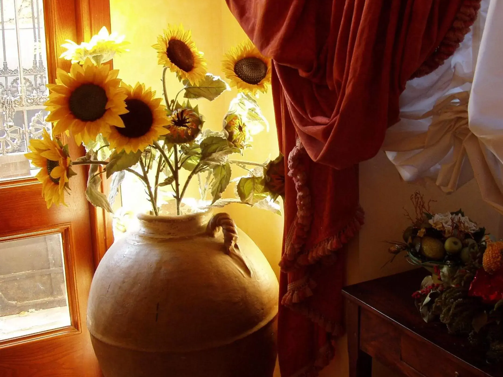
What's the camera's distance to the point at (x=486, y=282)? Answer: 191.0 cm
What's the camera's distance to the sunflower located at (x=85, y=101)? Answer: 211.3 cm
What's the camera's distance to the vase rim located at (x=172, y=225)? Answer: 235.4 cm
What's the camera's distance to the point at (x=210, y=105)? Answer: 297.2 cm
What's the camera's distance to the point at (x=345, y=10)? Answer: 201.9 cm
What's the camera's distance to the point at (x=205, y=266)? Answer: 231.4 cm
